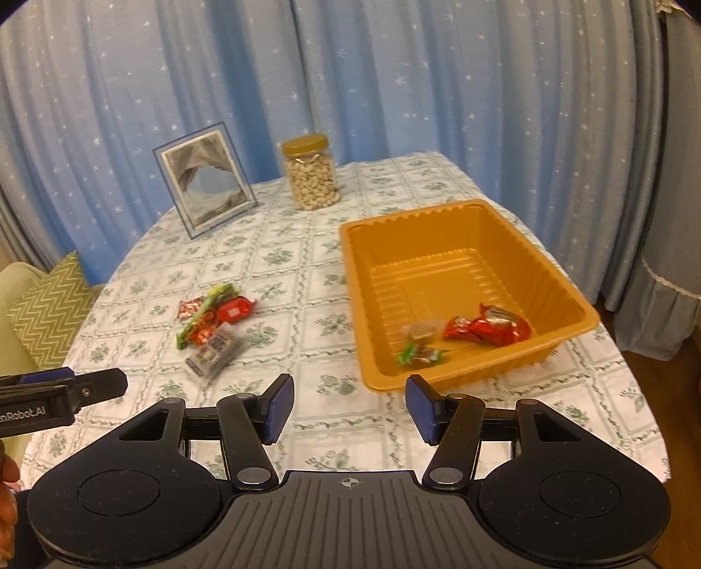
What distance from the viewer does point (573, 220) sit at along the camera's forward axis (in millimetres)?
1048

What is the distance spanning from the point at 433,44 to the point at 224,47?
57.3 centimetres

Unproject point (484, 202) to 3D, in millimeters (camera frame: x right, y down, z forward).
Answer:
(187, -139, 414)

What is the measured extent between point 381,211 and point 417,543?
56.9 cm

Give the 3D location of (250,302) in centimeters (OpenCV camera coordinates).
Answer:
(-12.6, -0.1, 40.6)

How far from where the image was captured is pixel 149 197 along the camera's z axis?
0.902 meters

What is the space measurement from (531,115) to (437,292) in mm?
742

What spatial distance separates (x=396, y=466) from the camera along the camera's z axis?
0.238 meters

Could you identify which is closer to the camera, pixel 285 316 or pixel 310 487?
pixel 310 487

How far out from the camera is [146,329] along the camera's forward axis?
17.23 inches

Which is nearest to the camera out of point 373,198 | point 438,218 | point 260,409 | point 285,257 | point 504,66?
point 260,409

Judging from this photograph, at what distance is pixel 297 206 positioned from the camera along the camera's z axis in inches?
25.35

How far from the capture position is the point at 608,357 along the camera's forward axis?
0.842 ft

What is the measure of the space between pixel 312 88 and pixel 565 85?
79.2 centimetres

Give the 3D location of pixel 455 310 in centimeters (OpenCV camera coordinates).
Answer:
(12.0, 0.9, 35.9)

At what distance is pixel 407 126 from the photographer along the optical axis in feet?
2.616

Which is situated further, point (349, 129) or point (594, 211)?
point (594, 211)

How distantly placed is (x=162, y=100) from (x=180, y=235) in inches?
17.70

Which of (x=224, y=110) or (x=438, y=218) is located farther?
(x=224, y=110)

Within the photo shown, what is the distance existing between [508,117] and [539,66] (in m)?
0.205

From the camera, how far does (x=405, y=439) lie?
0.835 ft

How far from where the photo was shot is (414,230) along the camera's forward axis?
1.406 ft

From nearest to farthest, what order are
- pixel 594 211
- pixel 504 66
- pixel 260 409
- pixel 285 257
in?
pixel 260 409 → pixel 285 257 → pixel 504 66 → pixel 594 211
